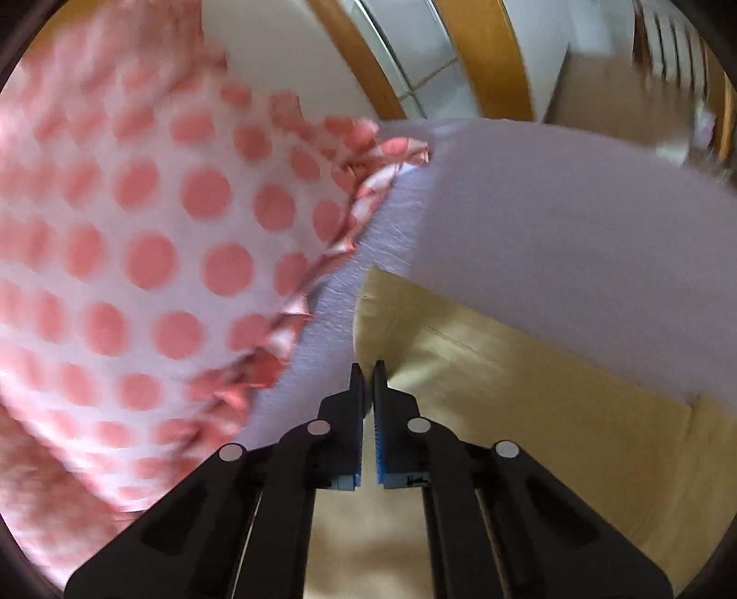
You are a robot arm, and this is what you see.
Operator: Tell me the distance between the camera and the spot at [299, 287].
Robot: 16.5 centimeters
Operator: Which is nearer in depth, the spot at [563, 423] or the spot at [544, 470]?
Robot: The spot at [544, 470]
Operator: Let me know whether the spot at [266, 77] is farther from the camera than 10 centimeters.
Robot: Yes
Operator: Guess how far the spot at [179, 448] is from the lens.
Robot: 13.3 centimeters
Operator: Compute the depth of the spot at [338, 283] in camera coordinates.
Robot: 18.3 centimeters
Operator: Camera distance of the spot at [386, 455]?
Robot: 6.9 centimeters
